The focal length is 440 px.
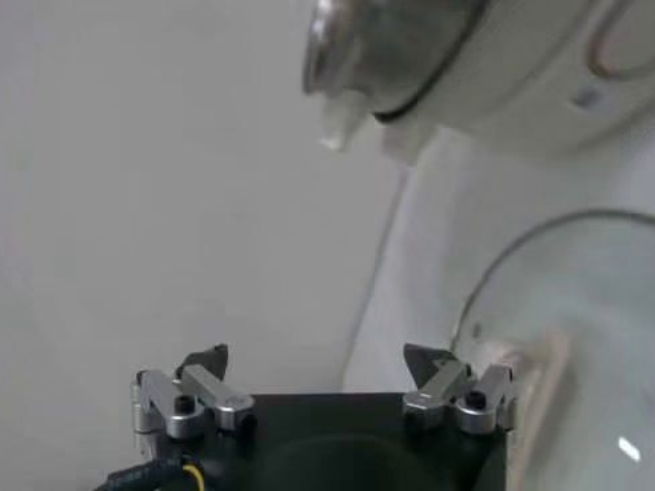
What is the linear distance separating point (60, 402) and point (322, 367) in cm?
44.6

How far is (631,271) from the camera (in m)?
0.295

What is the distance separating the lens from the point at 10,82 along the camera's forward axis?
568 millimetres

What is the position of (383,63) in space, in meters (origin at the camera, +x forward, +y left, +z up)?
(0.290, -0.036, 0.119)

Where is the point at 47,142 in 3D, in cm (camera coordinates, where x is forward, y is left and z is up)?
(59.6, 40.2, 14.8)

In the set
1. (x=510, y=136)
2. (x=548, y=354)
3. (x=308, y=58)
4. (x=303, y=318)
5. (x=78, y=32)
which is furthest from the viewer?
(x=303, y=318)

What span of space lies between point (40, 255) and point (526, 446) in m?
0.671

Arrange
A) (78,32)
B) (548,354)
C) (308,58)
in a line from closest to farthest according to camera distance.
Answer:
(548,354)
(308,58)
(78,32)

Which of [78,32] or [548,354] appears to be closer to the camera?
[548,354]

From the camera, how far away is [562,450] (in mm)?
312

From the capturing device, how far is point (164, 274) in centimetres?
67.2

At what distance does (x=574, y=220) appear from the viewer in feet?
1.151

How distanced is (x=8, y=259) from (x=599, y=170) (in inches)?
29.47

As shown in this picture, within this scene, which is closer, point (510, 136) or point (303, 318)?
point (510, 136)

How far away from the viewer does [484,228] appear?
464 mm

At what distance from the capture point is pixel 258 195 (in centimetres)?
66.7

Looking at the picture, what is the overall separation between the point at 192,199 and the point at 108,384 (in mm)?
348

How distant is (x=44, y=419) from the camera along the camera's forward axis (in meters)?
0.700

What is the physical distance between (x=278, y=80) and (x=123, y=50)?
217 mm

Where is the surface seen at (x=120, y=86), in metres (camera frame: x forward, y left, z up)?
(0.595, 0.291, 0.224)

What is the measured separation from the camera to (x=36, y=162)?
0.600 metres

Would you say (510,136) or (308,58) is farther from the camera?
(308,58)

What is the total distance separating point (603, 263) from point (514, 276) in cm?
9.0
